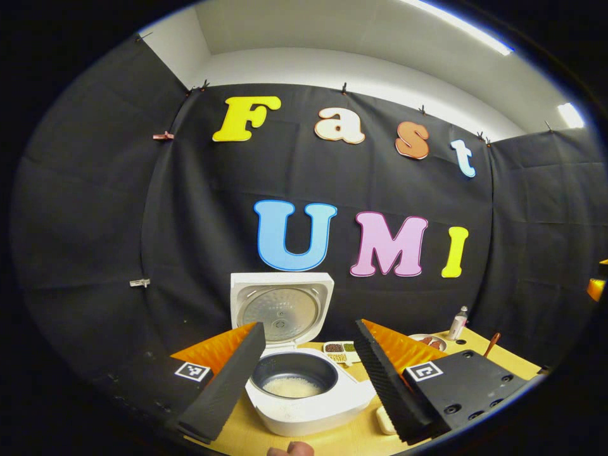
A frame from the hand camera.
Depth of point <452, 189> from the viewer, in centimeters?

83.8 centimeters

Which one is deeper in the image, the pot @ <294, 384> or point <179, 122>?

Point <179, 122>

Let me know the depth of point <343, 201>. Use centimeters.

82.2 centimeters

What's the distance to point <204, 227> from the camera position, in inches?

30.3 inches

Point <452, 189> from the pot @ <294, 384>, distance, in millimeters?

1170 millimeters

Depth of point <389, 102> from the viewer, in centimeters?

86.8 centimeters

